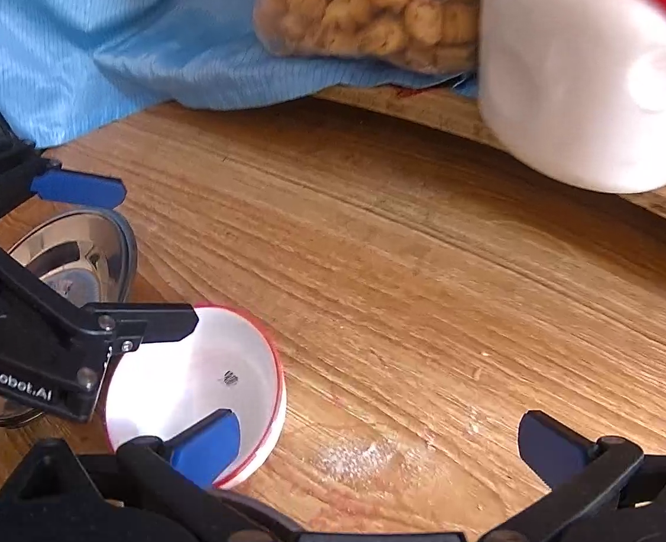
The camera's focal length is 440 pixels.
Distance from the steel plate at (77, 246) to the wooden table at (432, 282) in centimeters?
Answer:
~25 cm
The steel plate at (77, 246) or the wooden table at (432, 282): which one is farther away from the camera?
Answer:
The steel plate
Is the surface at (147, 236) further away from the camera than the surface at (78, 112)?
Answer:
No
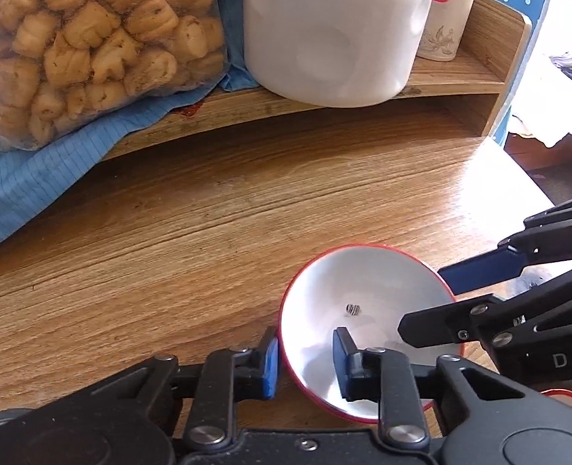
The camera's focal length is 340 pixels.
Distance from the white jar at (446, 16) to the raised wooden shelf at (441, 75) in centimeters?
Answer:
~6 cm
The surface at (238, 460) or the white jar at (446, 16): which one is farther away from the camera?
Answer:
The white jar at (446, 16)
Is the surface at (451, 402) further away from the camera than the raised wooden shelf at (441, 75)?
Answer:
No
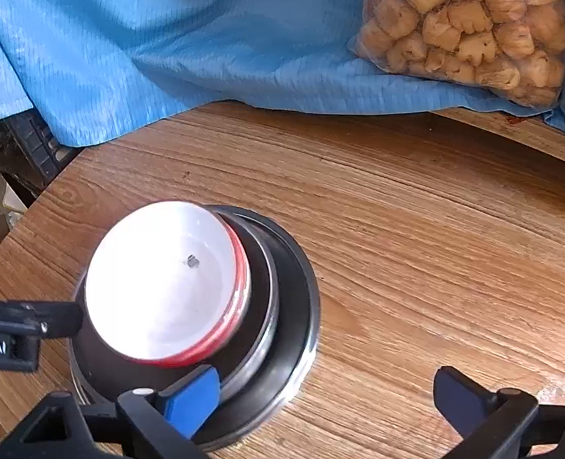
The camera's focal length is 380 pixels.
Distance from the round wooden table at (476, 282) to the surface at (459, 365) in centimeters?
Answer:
~6 cm
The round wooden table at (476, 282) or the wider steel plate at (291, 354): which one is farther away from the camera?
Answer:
The round wooden table
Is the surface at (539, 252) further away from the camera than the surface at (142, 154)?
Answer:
No
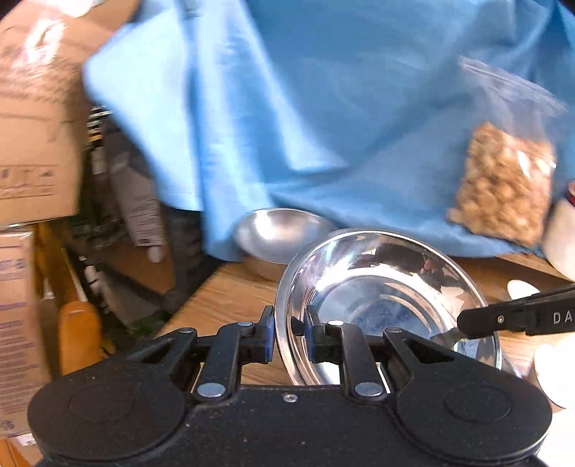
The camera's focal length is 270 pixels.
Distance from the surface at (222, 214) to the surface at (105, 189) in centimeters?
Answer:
~36 cm
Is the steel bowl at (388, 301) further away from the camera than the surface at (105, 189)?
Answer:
No
